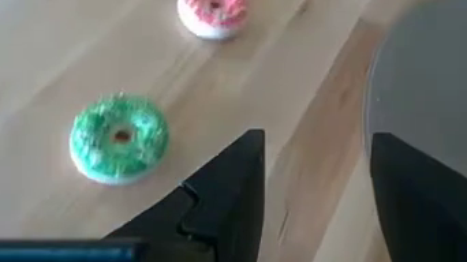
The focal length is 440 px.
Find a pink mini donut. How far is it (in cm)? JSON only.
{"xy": [212, 0], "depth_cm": 29.4}
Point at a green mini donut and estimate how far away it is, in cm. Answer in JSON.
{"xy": [118, 141], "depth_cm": 22.7}
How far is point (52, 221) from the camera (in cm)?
21.1
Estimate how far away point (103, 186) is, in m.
0.227
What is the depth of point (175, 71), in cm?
27.7
